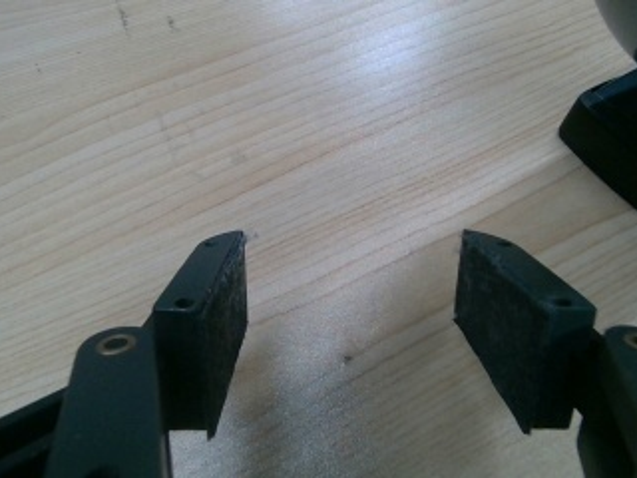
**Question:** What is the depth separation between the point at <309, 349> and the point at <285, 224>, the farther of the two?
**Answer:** 0.022 m, approximately.

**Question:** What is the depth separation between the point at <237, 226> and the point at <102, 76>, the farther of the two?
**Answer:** 0.046 m, approximately.

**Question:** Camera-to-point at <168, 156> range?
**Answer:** It's about 0.155 m away.

